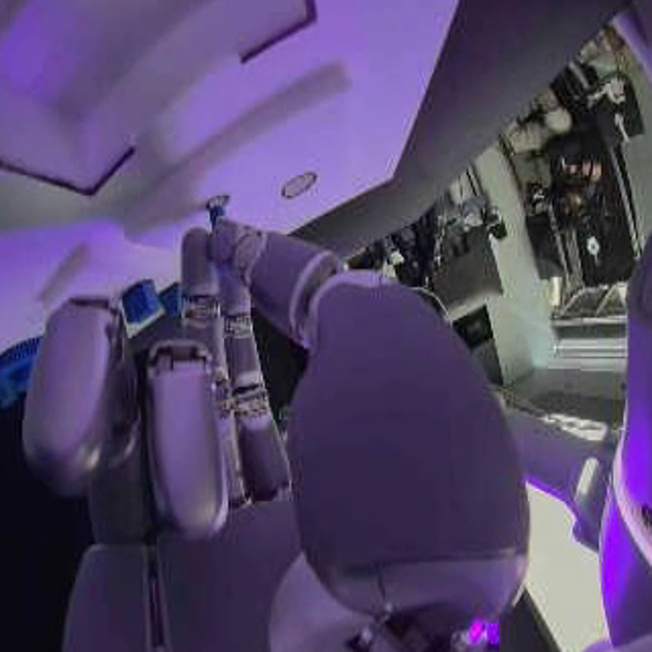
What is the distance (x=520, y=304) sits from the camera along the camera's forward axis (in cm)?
287.0

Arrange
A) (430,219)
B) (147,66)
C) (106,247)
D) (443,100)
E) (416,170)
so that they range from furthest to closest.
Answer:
(430,219) → (416,170) → (443,100) → (106,247) → (147,66)

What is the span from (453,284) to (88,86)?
1.742 metres

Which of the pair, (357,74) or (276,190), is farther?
(276,190)

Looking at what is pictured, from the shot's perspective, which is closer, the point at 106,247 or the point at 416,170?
the point at 106,247

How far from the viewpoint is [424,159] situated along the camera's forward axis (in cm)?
24.9

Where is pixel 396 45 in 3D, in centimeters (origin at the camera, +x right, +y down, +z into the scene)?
(3.0, -9.0, 8.8)

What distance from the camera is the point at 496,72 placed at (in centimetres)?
13.2

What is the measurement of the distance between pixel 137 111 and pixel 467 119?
0.237 m

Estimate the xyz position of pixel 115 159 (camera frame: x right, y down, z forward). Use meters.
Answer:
(-0.051, -0.034, 0.051)

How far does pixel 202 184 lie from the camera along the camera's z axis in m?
0.106

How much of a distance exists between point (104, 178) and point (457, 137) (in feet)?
0.892

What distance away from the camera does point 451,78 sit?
0.126 metres

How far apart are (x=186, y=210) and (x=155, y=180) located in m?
0.030

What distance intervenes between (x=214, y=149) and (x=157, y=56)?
0.058m

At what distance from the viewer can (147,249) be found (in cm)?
13.1

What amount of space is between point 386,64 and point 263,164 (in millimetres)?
66

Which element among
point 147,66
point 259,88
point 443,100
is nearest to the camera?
point 147,66

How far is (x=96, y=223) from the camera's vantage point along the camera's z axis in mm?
87

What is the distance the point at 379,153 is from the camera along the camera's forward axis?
0.184 m

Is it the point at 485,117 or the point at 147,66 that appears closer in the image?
the point at 147,66

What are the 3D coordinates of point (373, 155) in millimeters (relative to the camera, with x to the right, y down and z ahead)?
(36, -97, 182)

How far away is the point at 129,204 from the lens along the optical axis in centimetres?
9.1
